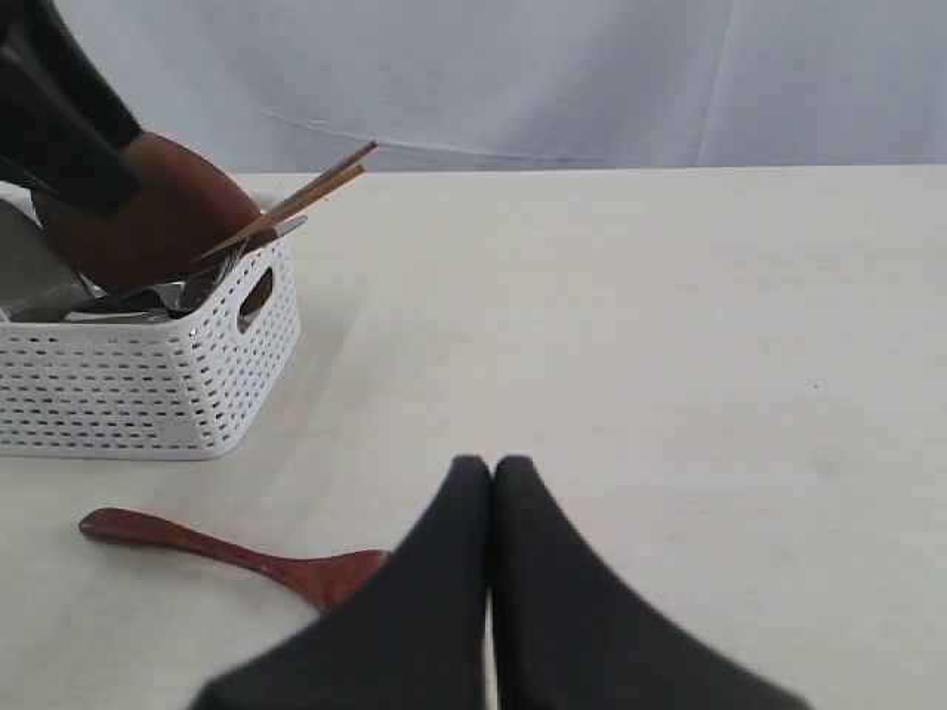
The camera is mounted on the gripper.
> Q: in the gripper's own frame, how should the end effector translate to align with the spoon at pixel (323, 580)? Reply in plain English.
About 64 mm to the left and 139 mm down.
> Where does the basket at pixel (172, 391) sit, left or right, with respect to the gripper? Reply in plain English.
Should be left.
> How far forward, along the gripper's axis, is the basket from the tips of the jaws? Reply in plain English.
I'd say 223 mm.
> remaining fingertip advance to the spoon at pixel (323, 580)? Reply in plain English.
Roughly 158 mm.
